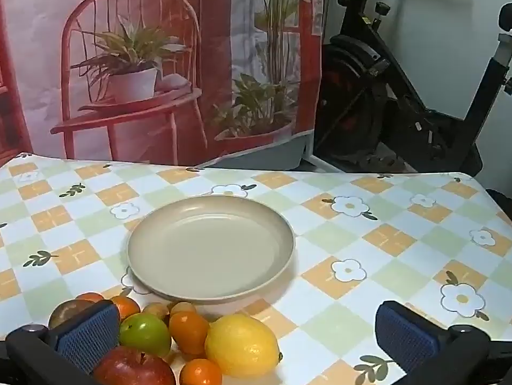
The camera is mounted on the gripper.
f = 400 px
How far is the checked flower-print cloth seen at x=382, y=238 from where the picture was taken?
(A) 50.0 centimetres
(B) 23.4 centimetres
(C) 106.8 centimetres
A
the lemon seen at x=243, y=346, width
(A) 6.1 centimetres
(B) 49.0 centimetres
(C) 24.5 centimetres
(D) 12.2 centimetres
A
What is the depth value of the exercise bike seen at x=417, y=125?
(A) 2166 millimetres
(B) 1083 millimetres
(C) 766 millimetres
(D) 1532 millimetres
B
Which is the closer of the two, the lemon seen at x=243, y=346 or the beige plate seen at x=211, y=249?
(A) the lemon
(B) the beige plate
A
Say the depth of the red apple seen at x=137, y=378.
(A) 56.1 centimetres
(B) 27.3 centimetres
B
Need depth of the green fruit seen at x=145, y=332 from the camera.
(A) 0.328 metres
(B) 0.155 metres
A
